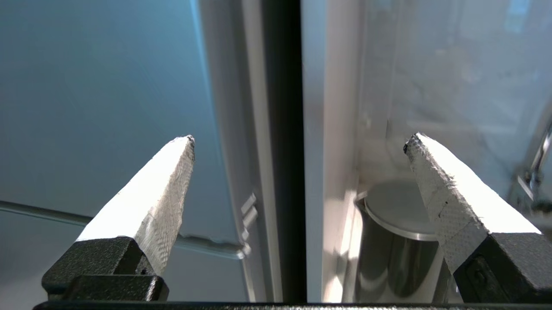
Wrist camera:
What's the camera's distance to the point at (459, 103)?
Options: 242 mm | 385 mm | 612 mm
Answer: 612 mm
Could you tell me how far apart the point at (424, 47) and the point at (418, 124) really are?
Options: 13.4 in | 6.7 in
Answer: 6.7 in
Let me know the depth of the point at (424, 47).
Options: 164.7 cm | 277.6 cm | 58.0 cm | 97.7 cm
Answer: 58.0 cm
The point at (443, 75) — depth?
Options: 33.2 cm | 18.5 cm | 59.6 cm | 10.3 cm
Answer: 59.6 cm
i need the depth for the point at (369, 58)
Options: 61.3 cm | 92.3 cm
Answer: 61.3 cm
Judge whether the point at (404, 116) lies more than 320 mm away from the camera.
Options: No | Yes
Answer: Yes
